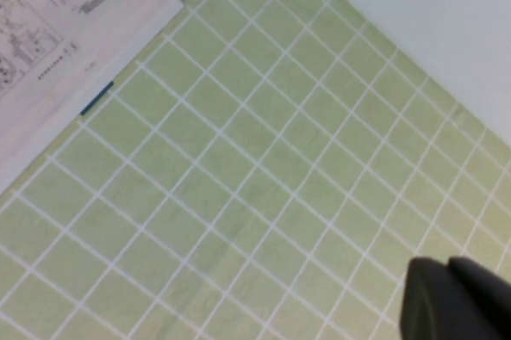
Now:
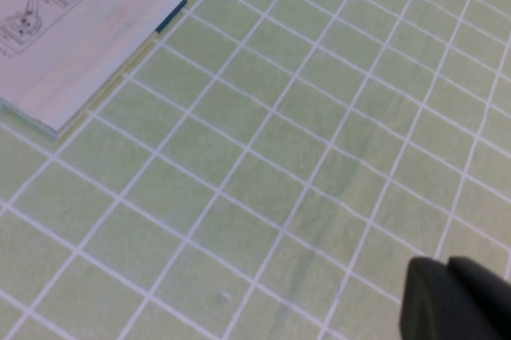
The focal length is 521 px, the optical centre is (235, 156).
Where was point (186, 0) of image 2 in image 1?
[113, 82]
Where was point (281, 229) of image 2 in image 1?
[155, 298]
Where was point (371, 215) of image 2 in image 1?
[228, 288]
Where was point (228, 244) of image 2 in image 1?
[112, 310]
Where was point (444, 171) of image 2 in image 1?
[294, 253]
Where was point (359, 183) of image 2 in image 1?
[225, 261]
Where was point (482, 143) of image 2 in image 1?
[332, 229]
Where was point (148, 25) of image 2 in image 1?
[74, 108]
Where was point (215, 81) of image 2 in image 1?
[125, 166]
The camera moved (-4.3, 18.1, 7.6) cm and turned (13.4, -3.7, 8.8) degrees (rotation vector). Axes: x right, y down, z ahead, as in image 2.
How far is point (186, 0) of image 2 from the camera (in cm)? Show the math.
Same point in image 1: (113, 82)
Lens distortion: small
Without the rotation = (113, 82) rotated by (-13.4, 3.7, -8.8) degrees = (148, 221)
Shift in y = 221 - 0 = 221 px
Pixels from centre = 221 - 156 = 65 px
Depth = (focal length * move down - pixels from centre * move ahead) / shift = (521 * 18.1 - 65 * 7.6) / 221 = (9430.1 - 494) / 221 = 8936.1 / 221 = 40.4 cm
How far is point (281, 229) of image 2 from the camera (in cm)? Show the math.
Same point in image 1: (155, 298)
Lens distortion: small
Without the rotation = (155, 298) rotated by (-13.4, 3.7, -8.8) degrees = (218, 448)
Shift in y = 448 - 229 = 219 px
Pixels from centre = 448 - 156 = 292 px
Depth = (focal length * move down - pixels from centre * move ahead) / shift = (521 * 18.1 - 292 * 7.6) / 219 = (9430.1 - 2219.2) / 219 = 7210.9 / 219 = 32.9 cm
